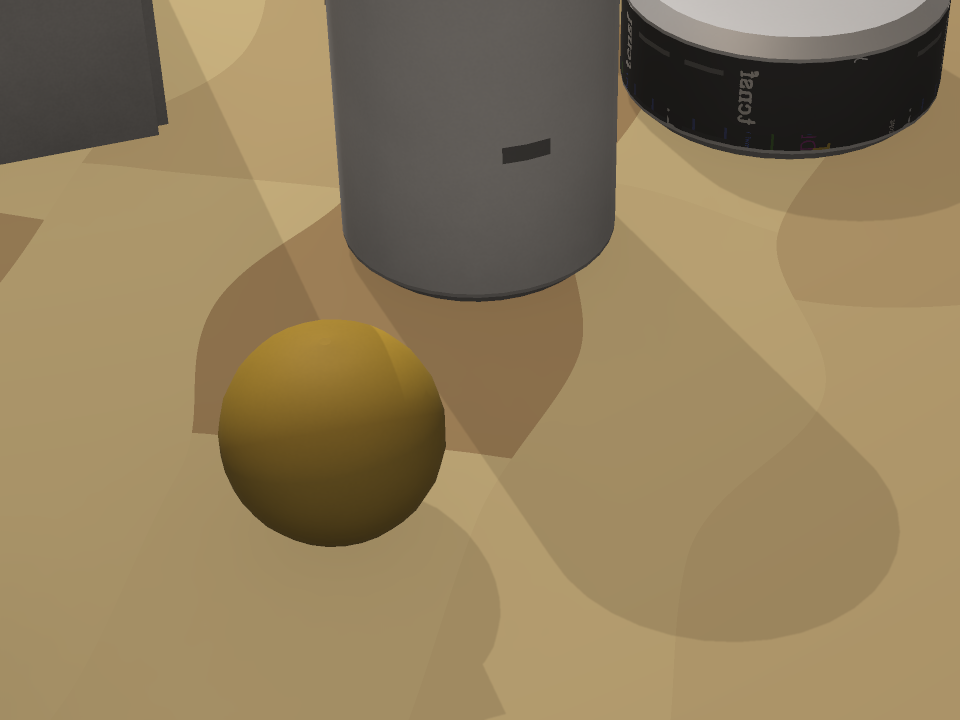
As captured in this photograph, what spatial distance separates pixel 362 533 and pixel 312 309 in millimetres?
94

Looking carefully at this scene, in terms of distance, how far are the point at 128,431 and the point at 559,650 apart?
11.3 cm

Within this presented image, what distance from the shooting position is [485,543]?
409 millimetres

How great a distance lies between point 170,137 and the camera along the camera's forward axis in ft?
1.76

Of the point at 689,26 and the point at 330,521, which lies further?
the point at 689,26

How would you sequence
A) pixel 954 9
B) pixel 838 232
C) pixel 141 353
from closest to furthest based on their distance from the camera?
pixel 141 353, pixel 838 232, pixel 954 9

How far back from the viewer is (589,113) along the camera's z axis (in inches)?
17.83

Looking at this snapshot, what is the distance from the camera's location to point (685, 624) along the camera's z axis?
0.39m

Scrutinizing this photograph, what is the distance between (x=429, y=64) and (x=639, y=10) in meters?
0.10

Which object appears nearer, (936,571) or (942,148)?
(936,571)

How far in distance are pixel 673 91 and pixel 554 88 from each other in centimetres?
8.5

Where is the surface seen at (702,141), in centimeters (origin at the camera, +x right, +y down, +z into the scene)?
(5.7, -5.6, 52.2)

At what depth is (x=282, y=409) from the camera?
1.252 feet

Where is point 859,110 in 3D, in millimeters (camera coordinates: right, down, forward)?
(95, -62, 510)

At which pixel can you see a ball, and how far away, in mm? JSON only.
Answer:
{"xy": [332, 432], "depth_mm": 380}

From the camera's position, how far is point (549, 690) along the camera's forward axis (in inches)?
14.82

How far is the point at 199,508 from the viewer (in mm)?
419

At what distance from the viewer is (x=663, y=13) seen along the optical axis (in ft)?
1.69
